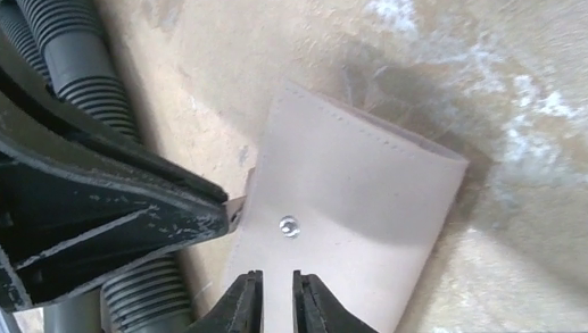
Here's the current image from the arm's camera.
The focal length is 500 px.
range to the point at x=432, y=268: 184 mm.
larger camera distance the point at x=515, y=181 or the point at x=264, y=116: The point at x=264, y=116.
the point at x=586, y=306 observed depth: 148 mm.
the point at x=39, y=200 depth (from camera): 166 mm.
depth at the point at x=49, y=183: 163 mm.
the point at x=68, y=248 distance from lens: 180 mm.
